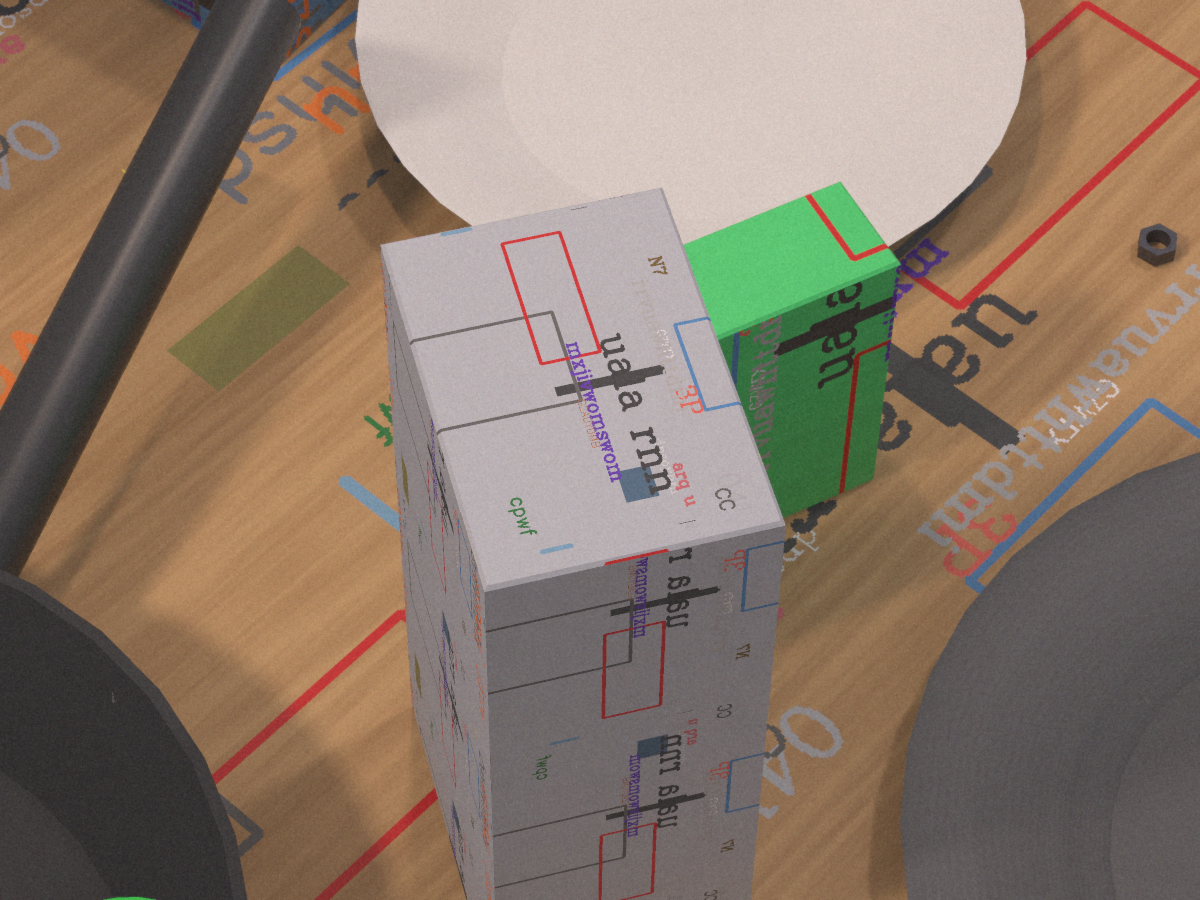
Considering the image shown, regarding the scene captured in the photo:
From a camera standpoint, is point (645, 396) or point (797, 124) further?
point (797, 124)

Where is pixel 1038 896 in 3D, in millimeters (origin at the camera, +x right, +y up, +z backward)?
(100, -102, -784)

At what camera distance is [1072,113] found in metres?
0.935

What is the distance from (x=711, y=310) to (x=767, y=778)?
115 millimetres

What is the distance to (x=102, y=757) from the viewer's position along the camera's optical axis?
786 millimetres

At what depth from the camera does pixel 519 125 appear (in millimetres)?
926

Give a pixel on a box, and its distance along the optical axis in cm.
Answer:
(581, 556), 63.7 cm

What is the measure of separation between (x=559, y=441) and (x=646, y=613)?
0.037 meters

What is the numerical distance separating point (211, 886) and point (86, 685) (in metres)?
0.062

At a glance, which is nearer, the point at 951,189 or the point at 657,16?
the point at 951,189

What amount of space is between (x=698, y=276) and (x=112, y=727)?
0.169 meters

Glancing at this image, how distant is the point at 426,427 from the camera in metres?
0.669

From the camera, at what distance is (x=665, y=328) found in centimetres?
66.8

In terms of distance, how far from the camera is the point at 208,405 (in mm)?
876

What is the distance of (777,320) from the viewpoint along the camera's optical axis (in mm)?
785

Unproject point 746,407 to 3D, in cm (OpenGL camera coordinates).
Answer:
(3.4, 1.0, -80.7)

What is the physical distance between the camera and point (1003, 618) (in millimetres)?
823

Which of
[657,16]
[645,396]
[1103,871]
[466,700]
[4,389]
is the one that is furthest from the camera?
[657,16]
